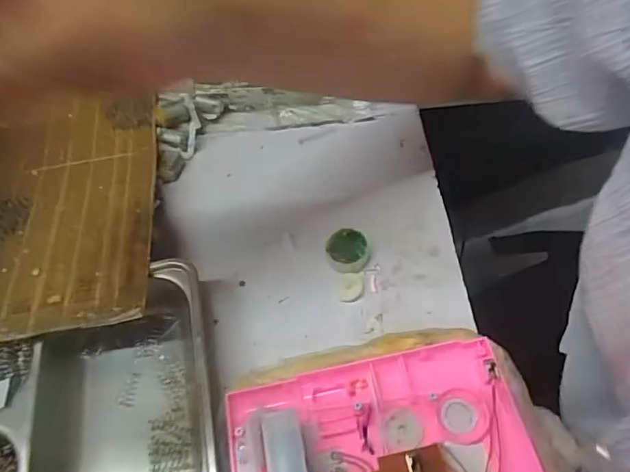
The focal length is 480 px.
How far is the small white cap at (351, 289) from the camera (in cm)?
36.2
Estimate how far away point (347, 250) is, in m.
0.363
